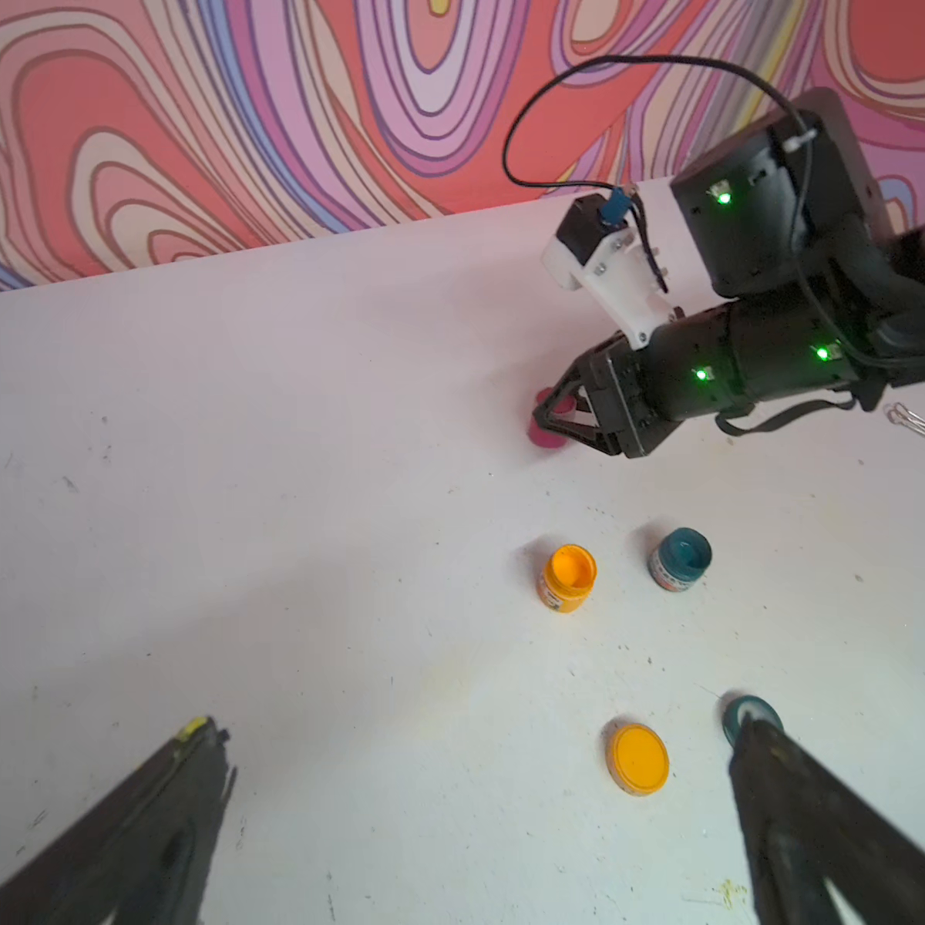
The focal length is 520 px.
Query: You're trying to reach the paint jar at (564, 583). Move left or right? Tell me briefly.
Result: Right.
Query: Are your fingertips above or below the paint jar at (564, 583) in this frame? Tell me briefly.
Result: The fingertips appear below the paint jar at (564, 583) in the frame.
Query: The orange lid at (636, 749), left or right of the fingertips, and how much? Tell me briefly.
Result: I'd say 9.3 cm right.
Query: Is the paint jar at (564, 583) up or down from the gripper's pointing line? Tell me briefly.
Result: It's down.
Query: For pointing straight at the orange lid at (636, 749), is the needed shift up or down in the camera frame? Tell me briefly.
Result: That's a move down.
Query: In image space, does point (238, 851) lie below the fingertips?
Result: Yes.
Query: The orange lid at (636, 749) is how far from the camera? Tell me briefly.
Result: Close to 29.3 cm.
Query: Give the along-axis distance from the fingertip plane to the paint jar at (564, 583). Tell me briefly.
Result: Approx. 19.9 cm.
